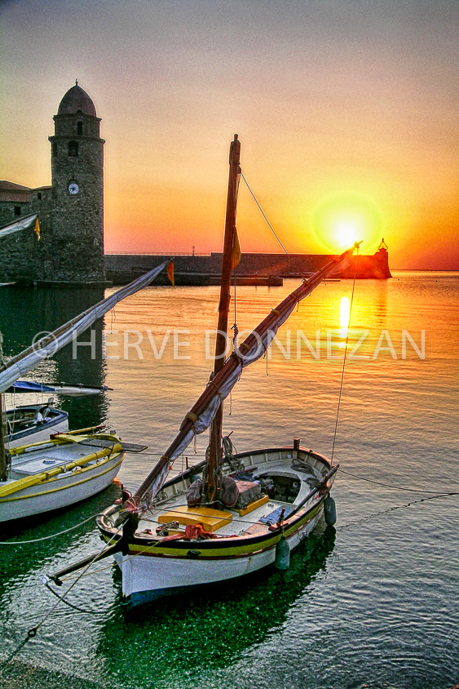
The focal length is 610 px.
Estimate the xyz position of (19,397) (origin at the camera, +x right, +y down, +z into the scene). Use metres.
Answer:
(-9.22, 2.31, 26.86)

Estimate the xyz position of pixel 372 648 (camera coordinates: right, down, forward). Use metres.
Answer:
(2.41, 5.12, 10.30)

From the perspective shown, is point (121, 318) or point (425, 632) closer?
point (425, 632)

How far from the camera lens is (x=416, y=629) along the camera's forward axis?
10844 mm

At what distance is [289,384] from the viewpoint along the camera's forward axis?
3225 cm

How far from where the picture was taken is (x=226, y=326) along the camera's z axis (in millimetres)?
12617

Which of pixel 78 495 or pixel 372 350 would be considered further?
pixel 372 350

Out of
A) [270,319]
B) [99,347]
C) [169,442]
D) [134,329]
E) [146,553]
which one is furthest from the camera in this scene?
[134,329]

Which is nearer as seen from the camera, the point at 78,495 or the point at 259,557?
the point at 259,557

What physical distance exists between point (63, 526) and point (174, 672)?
18.8 ft

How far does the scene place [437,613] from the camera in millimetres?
11352

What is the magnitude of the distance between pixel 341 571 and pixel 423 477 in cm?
675

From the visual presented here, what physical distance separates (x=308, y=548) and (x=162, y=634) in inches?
172

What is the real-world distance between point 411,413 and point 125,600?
18.3 m

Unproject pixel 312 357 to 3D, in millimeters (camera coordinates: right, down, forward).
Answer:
(5736, 928, 42094)

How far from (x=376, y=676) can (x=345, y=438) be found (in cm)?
1326

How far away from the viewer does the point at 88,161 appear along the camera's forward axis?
246 feet

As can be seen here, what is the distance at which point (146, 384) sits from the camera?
1206 inches

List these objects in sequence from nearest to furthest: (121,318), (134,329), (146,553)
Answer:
(146,553) → (134,329) → (121,318)

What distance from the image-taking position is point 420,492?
17.2m

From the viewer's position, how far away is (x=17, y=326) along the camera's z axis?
1863 inches

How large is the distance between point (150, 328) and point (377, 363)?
23054 mm

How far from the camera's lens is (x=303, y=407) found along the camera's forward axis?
27.2 meters
